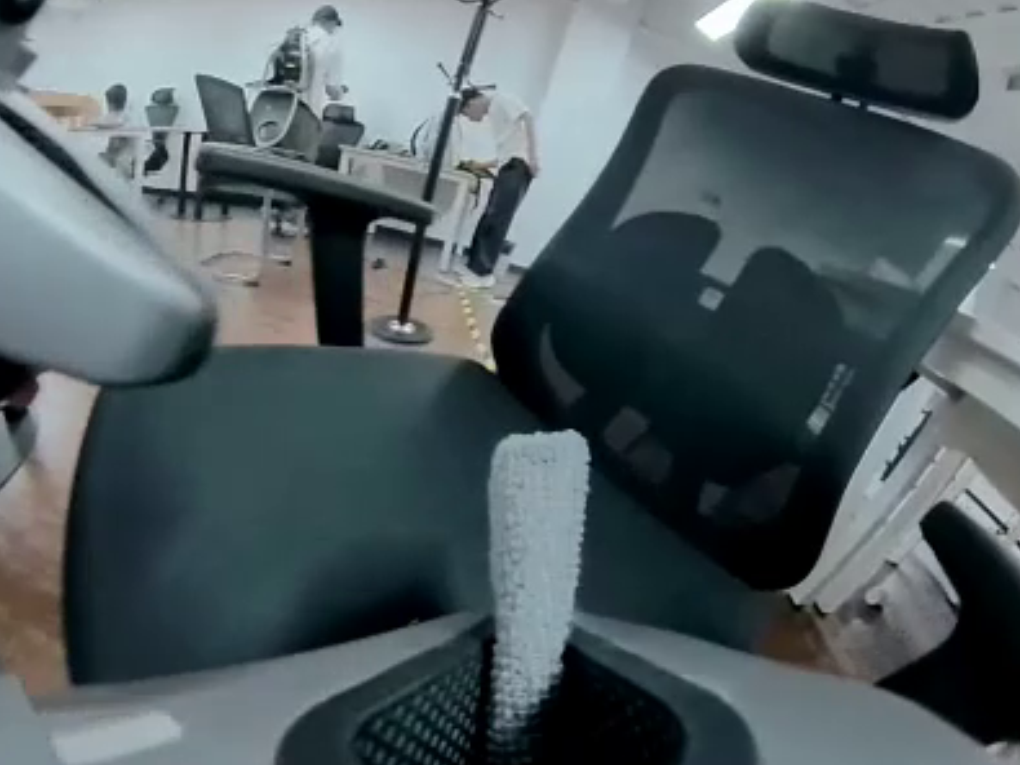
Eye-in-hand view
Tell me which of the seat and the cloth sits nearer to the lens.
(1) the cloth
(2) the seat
1
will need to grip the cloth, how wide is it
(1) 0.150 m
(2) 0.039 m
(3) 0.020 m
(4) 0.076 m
3
